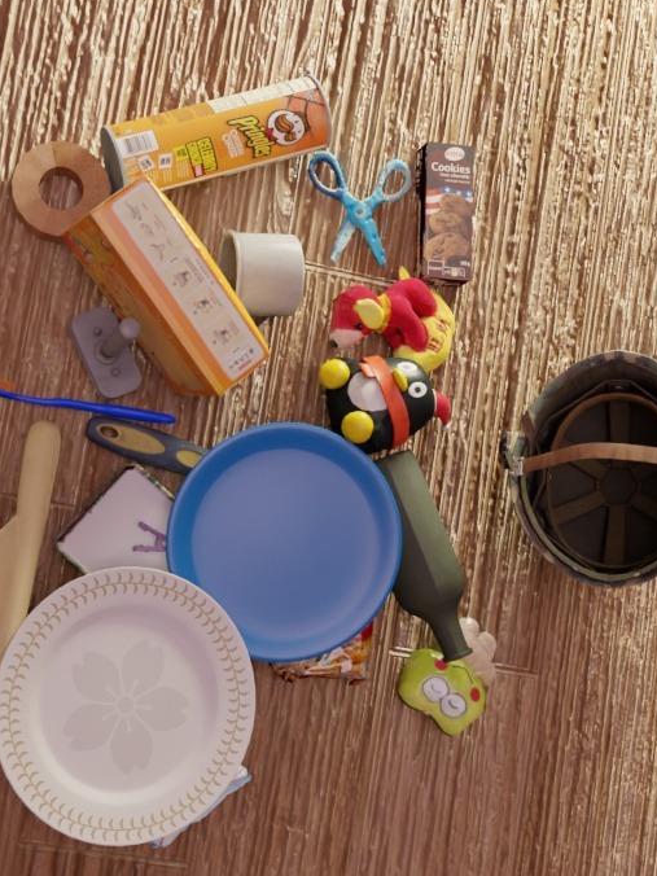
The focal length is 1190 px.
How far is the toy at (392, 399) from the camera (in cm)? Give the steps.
Edge pixels: (325, 404), (450, 404)
Physical span across the line of sight ≈ 12.2 cm
Span in the image = 450 - 325 = 125 px
Distance = focal length × physical span / span in the image = 1190 × 12.2 / 125 = 116.1 cm
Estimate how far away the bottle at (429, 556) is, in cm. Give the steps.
Edge pixels: (417, 460), (445, 661)
Physical span across the line of sight ≈ 20.0 cm
Span in the image = √((445 - 417)² + (661 - 460)²) = 203 px
Distance = focal length × physical span / span in the image = 1190 × 20.0 / 203 = 117.2 cm
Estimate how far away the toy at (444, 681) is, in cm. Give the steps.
Edge pixels: (489, 633), (420, 712)
Physical span across the line of sight ≈ 10.5 cm
Span in the image = √((489 - 420)² + (712 - 633)²) = 105 px
Distance = focal length × physical span / span in the image = 1190 × 10.5 / 105 = 119.0 cm
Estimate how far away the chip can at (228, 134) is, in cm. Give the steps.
Edge pixels: (104, 164), (328, 107)
Physical span across the line of sight ≈ 22.7 cm
Span in the image = √((328 - 104)² + (164 - 107)²) = 231 px
Distance = focal length × physical span / span in the image = 1190 × 22.7 / 231 = 116.9 cm
